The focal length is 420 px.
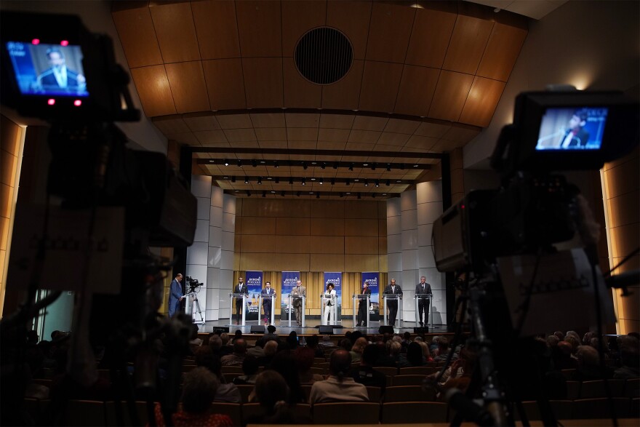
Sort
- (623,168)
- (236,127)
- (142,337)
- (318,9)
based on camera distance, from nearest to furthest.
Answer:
(142,337) → (623,168) → (318,9) → (236,127)

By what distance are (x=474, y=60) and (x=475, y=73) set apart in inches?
14.6

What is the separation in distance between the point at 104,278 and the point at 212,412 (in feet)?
5.21

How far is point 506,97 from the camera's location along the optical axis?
372 inches

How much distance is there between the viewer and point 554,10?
7.80 metres

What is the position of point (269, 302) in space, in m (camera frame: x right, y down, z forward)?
(-1.60, 2.81, 13.40)

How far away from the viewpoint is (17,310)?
139 cm

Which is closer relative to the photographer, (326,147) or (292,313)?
(326,147)

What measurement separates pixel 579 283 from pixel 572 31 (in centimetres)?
761

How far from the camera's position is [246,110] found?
9805 millimetres

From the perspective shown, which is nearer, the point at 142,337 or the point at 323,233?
the point at 142,337

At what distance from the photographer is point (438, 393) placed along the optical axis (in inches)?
126

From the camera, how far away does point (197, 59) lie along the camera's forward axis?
881 centimetres

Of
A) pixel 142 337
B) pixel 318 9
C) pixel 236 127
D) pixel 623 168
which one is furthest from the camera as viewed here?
pixel 236 127

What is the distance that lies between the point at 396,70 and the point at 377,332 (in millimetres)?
6406

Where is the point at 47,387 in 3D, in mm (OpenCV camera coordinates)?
(-1904, 1215, 2961)

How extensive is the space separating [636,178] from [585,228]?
6.60 metres

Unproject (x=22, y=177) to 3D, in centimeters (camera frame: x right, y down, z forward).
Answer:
(-532, -65, 758)

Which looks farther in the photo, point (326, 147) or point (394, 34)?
point (326, 147)

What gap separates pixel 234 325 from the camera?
496 inches

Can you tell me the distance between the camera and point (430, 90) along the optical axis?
945cm

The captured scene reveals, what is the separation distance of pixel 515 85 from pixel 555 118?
8.88 m

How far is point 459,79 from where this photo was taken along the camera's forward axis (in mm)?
9320
